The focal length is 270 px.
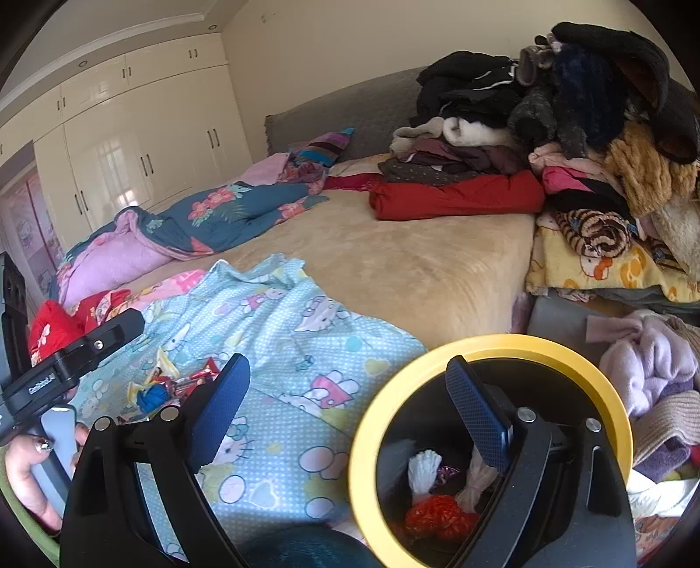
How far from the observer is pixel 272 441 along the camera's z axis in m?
0.24

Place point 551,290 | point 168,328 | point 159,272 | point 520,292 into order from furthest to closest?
point 159,272 → point 520,292 → point 551,290 → point 168,328

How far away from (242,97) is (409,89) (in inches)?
86.26

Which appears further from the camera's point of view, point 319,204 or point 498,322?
point 319,204

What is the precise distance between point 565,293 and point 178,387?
87.0 centimetres

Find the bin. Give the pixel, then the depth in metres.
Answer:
(490, 345), 0.261 metres

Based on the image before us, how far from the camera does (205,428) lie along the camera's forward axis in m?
0.07

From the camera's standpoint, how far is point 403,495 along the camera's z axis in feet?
0.97

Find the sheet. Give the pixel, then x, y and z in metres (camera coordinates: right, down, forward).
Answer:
[280,332], at (-0.102, 0.069, 0.392)

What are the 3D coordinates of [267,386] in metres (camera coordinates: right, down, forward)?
(-0.101, 0.124, 0.308)

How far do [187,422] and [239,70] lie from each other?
335.1cm

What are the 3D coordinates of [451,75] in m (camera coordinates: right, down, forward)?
(0.390, -0.800, 0.723)

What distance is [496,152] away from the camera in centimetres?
64.6

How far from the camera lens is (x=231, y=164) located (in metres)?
2.63

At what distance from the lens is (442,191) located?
68.0cm

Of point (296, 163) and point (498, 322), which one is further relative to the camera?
point (296, 163)

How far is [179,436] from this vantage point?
0.06m

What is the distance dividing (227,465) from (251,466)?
0.095ft

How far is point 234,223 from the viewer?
911 mm
